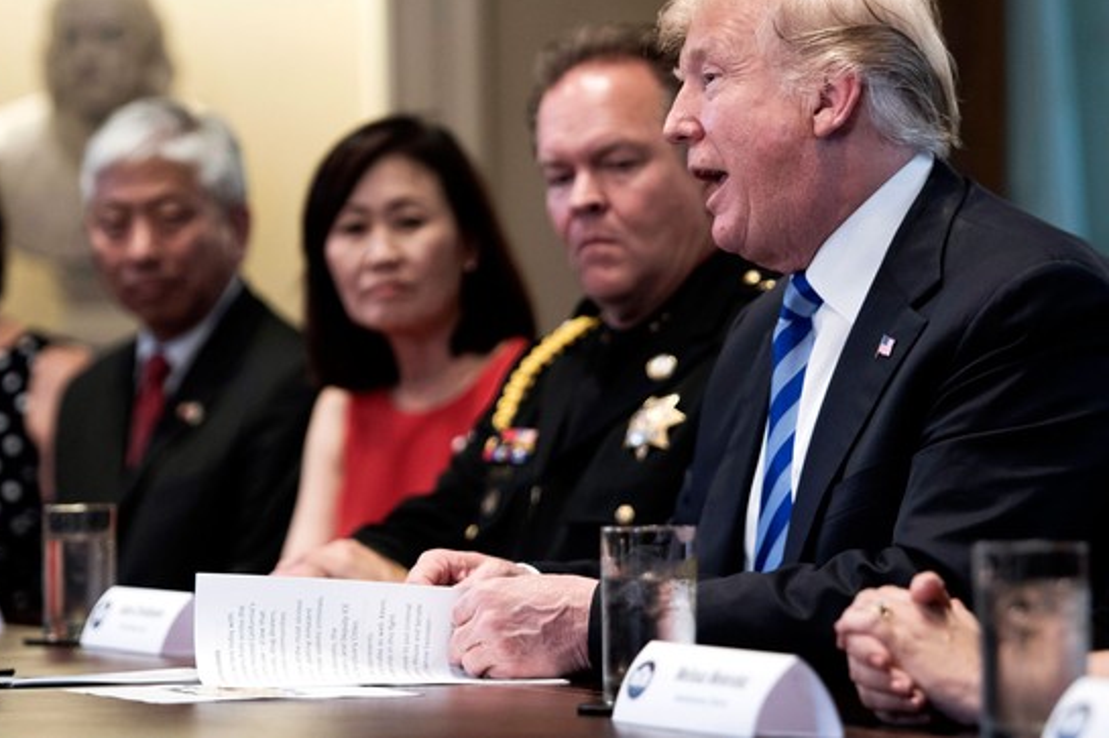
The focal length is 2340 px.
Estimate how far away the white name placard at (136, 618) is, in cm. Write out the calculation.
Edge pixels: (87, 619), (193, 628)
Real span ≈ 14.8 cm
Apparent span = √((193 - 87)² + (628 - 619)²) = 106 px
Distance from the camera = focal length · real span / apparent span = 2340 · 14.8 / 106 = 326.7 cm
